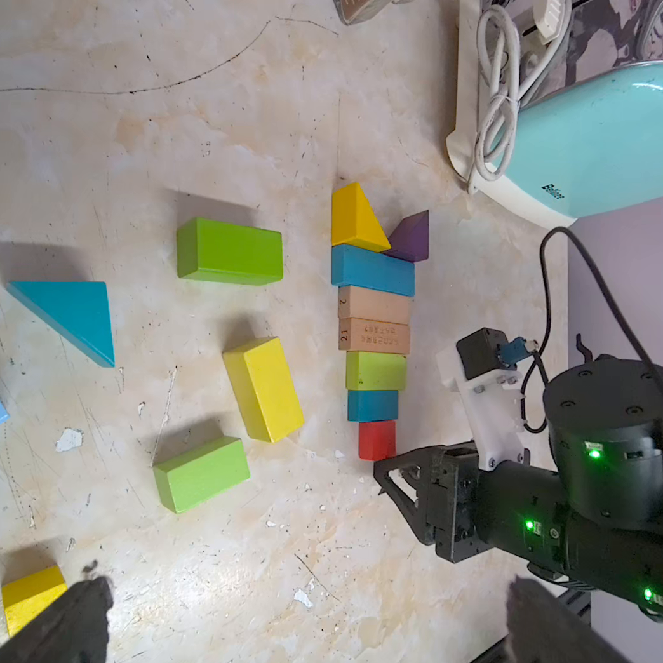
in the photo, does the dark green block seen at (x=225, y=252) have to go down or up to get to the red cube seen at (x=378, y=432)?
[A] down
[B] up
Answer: A
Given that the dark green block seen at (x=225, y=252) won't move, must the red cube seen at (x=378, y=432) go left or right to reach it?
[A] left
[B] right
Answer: A
